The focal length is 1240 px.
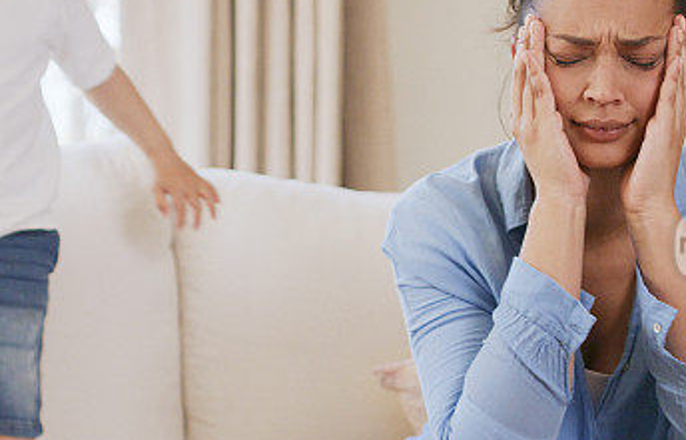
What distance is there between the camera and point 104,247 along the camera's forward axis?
178 cm

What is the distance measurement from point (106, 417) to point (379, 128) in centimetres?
125

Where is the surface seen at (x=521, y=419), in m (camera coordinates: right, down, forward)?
(0.16, 0.18, 1.12)

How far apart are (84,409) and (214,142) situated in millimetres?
1121

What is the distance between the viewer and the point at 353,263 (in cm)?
183

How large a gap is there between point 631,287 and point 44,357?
0.84m

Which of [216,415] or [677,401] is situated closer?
[677,401]

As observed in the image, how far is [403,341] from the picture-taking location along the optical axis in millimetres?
1800

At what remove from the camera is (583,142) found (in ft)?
4.02

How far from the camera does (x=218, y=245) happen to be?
1.82 meters

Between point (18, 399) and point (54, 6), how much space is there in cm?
55

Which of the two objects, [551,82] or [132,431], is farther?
[132,431]

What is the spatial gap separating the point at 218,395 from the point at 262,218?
27 cm

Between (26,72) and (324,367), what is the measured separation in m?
0.59

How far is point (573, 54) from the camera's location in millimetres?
1193

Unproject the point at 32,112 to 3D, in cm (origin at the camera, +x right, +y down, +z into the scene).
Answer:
(-43, -15, 171)

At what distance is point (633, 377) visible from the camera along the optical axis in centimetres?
124

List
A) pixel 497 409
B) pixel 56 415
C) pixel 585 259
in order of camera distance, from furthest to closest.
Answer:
1. pixel 56 415
2. pixel 585 259
3. pixel 497 409

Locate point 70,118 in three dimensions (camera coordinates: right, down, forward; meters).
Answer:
(-0.65, -0.24, 2.94)

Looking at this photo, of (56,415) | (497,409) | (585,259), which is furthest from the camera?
(56,415)

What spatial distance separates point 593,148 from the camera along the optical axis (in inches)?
48.1

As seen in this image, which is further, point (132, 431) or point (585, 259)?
point (132, 431)

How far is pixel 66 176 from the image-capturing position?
1.83 m
